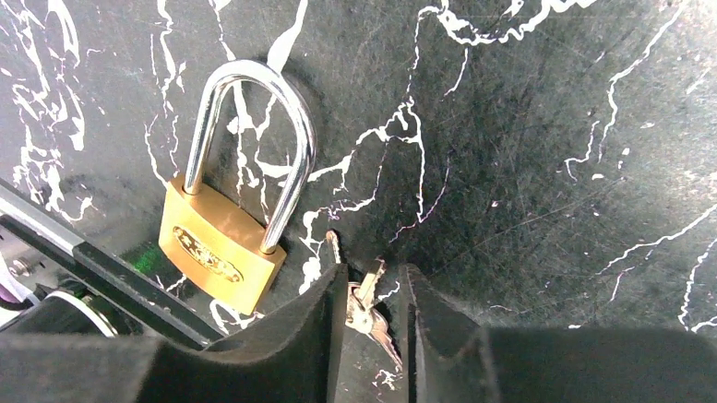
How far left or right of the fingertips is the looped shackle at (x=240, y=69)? About 3.9 centimeters left, I think.
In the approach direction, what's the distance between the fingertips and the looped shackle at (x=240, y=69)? 3.6 centimeters in the pointing direction.
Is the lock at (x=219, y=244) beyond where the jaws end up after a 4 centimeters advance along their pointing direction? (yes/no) No.
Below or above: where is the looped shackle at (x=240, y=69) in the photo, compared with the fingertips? In the photo, the looped shackle at (x=240, y=69) is above the fingertips.
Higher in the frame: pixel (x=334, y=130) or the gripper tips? In the frame, pixel (x=334, y=130) appears higher than the gripper tips.
